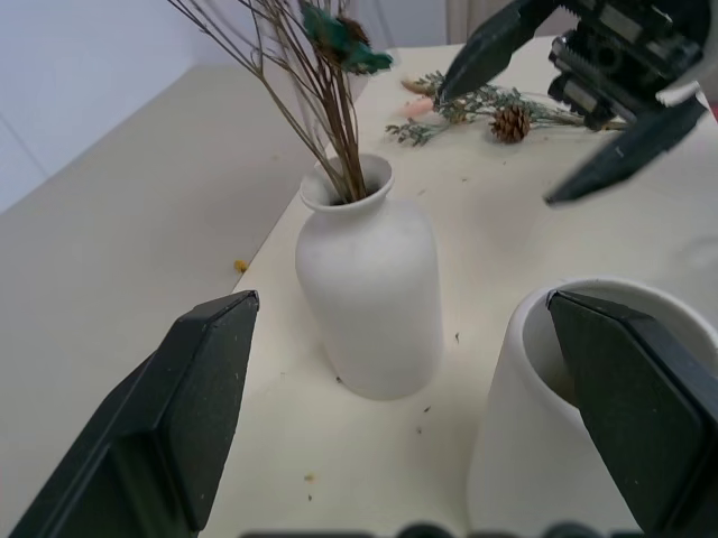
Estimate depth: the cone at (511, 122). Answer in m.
0.454 m from the camera.
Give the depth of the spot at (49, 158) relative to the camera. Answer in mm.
The camera is 602 mm from the spot at (49, 158).
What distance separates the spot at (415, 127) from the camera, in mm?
Close to 520 mm.
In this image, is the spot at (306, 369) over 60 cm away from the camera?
No.
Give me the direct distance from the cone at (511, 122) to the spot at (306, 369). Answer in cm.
It's about 32.8 cm.
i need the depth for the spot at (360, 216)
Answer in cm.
I'd estimate 21.1 cm.
